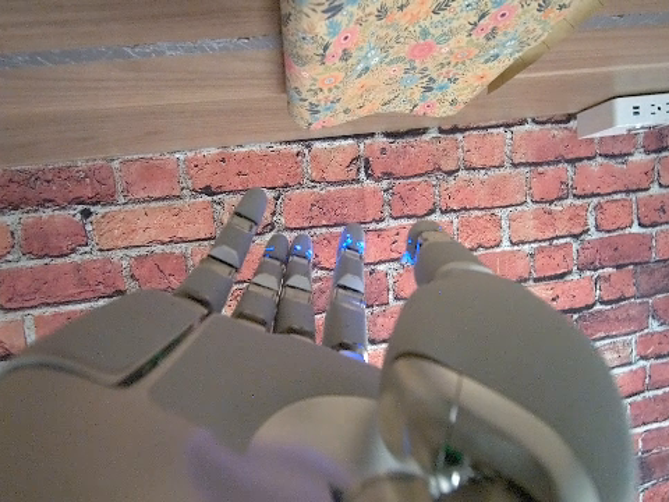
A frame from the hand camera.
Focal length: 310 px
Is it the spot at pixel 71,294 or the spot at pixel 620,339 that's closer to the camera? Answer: spot at pixel 71,294
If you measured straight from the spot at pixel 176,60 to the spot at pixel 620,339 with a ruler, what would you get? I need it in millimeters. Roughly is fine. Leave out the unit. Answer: 898
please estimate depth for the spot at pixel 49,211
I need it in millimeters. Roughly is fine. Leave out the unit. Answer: 466
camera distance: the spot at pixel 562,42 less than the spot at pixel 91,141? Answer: yes
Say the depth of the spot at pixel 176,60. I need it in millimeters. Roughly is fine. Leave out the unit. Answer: 261
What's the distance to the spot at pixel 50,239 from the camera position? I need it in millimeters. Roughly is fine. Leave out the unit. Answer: 467
